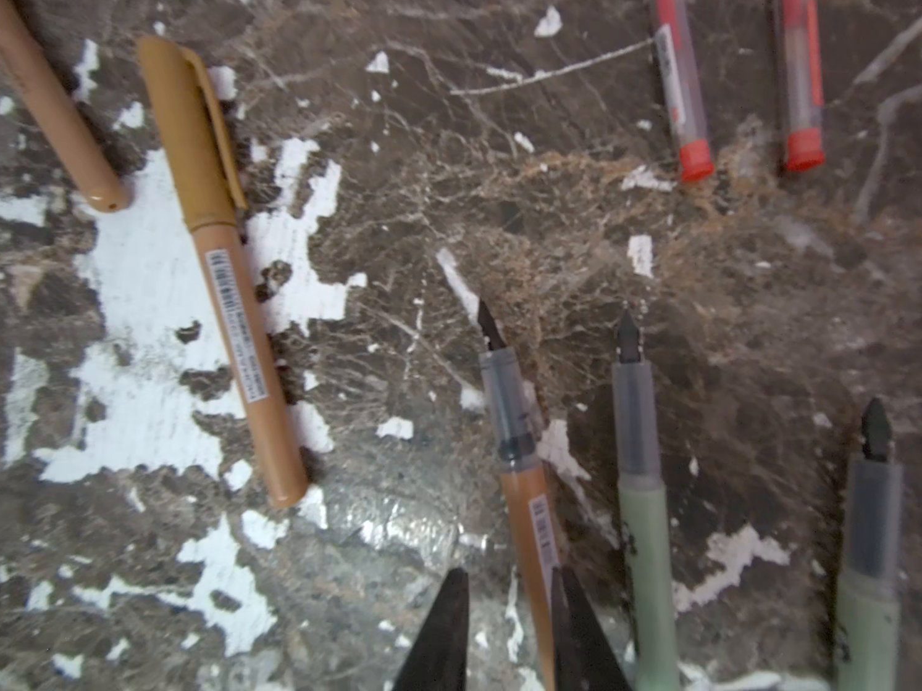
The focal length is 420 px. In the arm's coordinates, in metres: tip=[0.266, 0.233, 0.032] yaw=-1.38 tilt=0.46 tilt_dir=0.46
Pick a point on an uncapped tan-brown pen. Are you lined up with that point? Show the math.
Uncapped tan-brown pen: pixel (527, 516)
Spot straight below the gripper: (515, 524)
Offset right in the image ≈ 0.004 m
Offset up in the image ≈ 0.002 m
Image right, in the arm's axes = (cos(yaw), sin(yaw)) = (cos(-1.38), sin(-1.38)) = (0.190, -0.982)
Image up, in the arm's axes = (-sin(yaw), cos(yaw)) = (0.982, 0.190)
Move = offset right · image right + offset up · image up = 0.004 · (0.190, -0.982) + 0.002 · (0.982, 0.190) = (0.003, -0.004) m
New position = tip + move = (0.266, 0.233) + (0.003, -0.004) = (0.269, 0.229) m
Length of the move = √(0.003² + (-0.004)²) = 0.005 m
Lined up (within 0.02 m)? 0.005 < 0.02, so yes
